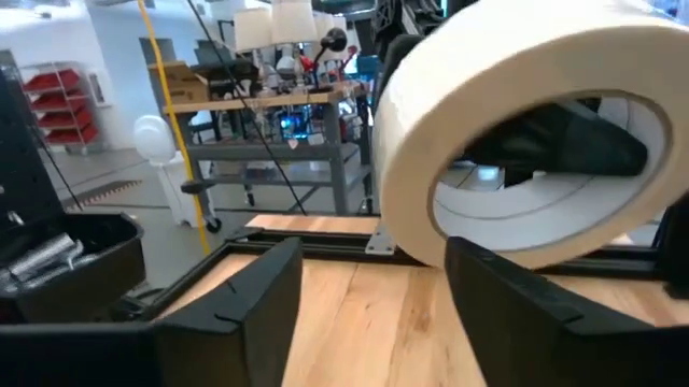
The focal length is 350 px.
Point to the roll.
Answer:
[517, 118]

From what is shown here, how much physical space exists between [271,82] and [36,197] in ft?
6.474

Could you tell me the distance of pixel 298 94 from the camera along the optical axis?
6.505 ft

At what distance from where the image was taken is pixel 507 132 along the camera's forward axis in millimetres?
177

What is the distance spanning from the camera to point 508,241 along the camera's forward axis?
0.486 feet

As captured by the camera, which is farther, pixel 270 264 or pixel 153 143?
pixel 153 143

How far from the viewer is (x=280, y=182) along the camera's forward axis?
253.0cm

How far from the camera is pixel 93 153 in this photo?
485.3 centimetres

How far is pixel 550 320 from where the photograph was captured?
0.202 feet

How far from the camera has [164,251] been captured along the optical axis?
8.747ft

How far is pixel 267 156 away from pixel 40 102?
13.321ft

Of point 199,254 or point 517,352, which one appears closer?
point 517,352

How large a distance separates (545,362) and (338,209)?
2.189 metres

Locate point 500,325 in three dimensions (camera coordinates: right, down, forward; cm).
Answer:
(3.4, 2.9, 7.8)

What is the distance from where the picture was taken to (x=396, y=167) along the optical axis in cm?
11.1

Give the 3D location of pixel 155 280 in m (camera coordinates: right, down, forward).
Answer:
(-1.262, 0.548, 2.281)

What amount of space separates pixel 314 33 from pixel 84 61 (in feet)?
13.764

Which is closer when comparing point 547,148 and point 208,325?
point 208,325
